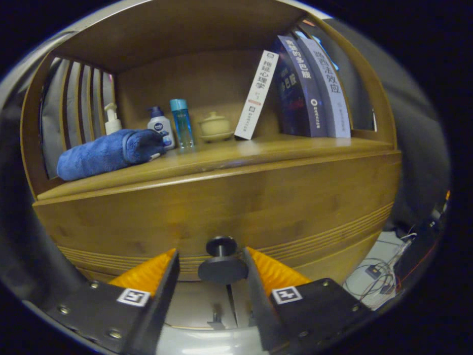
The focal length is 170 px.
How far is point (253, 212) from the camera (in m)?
0.135
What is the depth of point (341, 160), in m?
0.120
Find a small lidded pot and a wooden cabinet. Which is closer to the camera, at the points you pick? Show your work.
Small lidded pot: pixel (214, 126), depth: about 33.9 cm
Wooden cabinet: pixel (213, 202), depth: about 13.2 cm
Compare the depths: 13.2 < 33.9
Closer: wooden cabinet
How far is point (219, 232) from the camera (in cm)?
14.1
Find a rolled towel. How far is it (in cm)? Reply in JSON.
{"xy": [107, 151], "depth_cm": 18.1}
